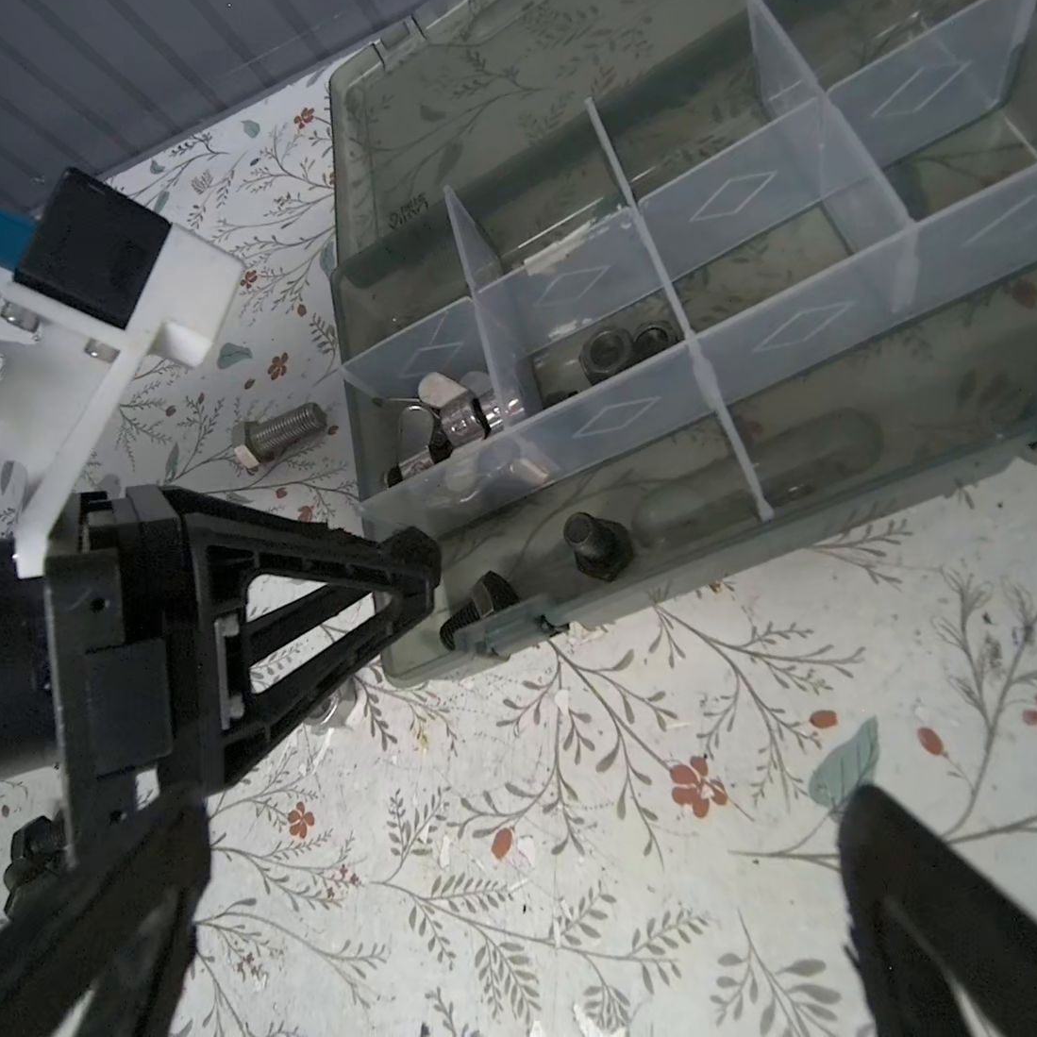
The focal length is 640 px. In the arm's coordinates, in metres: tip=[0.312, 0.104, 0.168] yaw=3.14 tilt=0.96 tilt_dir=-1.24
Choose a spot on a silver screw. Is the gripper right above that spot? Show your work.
Silver screw: pixel (265, 437)
Where the gripper would land: (702, 780)
Gap right in the picture ≈ -0.218 m
Gap up in the picture ≈ 0.162 m
Picture right, in the arm's axes = (cos(yaw), sin(yaw)) = (cos(3.14), sin(3.14)) = (-1.000, 0.002)
Picture up, in the arm's axes = (-sin(yaw), cos(yaw)) = (-0.002, -1.000)
Move = gap right * picture right + gap up * picture up = -0.218 * (-1.000, 0.002) + 0.162 * (-0.002, -1.000) = (0.218, -0.162) m
Target = tip + move = (0.312, 0.104) + (0.218, -0.162) = (0.530, -0.058) m
Distance to move = sqrt(0.218^2 + (-0.162)^2) = 0.272 m
Lined up (within 0.02 m)? 0.272 >= 0.02, so no
